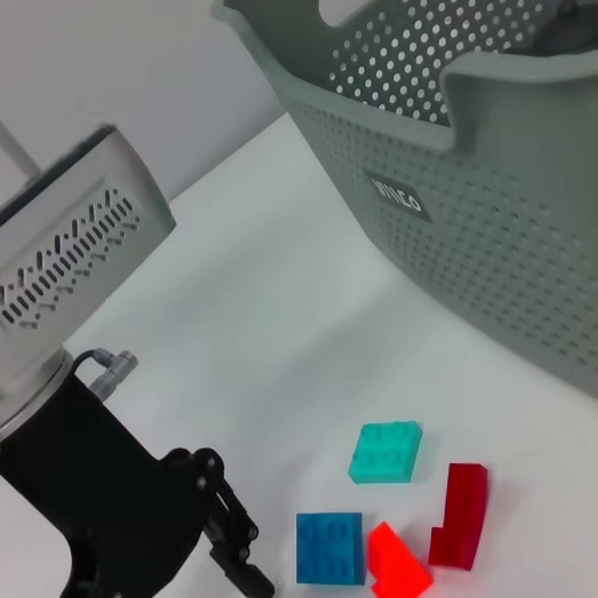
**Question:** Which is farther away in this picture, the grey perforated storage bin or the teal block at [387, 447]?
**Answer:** teal block

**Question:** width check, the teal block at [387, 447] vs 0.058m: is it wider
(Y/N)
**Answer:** N

